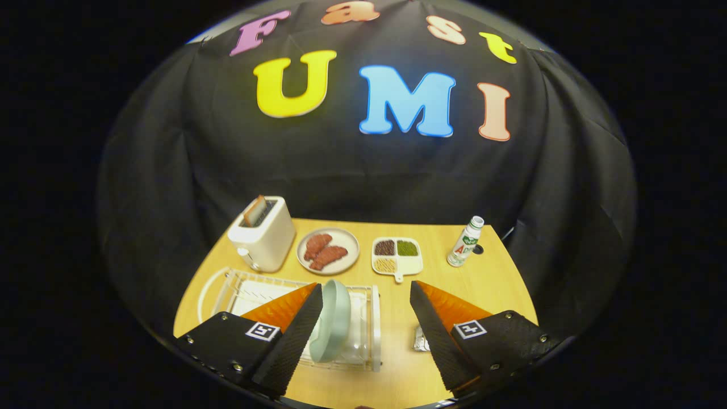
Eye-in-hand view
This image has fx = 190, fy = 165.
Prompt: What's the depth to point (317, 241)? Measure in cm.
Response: Around 58.2 cm.

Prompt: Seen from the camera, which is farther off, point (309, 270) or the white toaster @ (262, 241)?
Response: Point (309, 270).

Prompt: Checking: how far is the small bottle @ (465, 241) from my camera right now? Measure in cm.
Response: Around 45.1 cm.

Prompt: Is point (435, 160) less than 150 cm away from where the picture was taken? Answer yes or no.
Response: Yes.

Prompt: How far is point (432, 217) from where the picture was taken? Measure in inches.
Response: Around 31.4 in.

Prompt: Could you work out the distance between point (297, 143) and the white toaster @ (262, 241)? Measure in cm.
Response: Around 39.2 cm.

